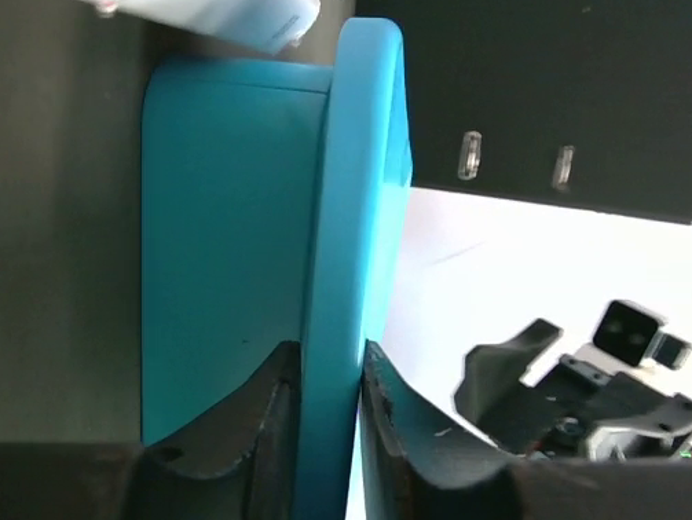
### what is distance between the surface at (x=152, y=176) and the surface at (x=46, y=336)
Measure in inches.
The distance of the surface at (x=152, y=176) from the surface at (x=46, y=336) is about 2.2 in.

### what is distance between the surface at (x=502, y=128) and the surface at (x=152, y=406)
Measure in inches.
The distance of the surface at (x=502, y=128) from the surface at (x=152, y=406) is about 15.7 in.

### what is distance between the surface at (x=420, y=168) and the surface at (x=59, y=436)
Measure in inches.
The distance of the surface at (x=420, y=168) from the surface at (x=59, y=436) is about 16.1 in.

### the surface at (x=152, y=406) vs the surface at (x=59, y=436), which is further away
In terms of distance to the camera, between the surface at (x=152, y=406) and the surface at (x=59, y=436) the larger belongs to the surface at (x=152, y=406).

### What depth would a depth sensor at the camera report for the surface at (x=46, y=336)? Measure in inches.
The camera sees the surface at (x=46, y=336) at a depth of 4.9 in.

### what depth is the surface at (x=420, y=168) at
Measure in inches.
The surface at (x=420, y=168) appears at a camera distance of 19.6 in.

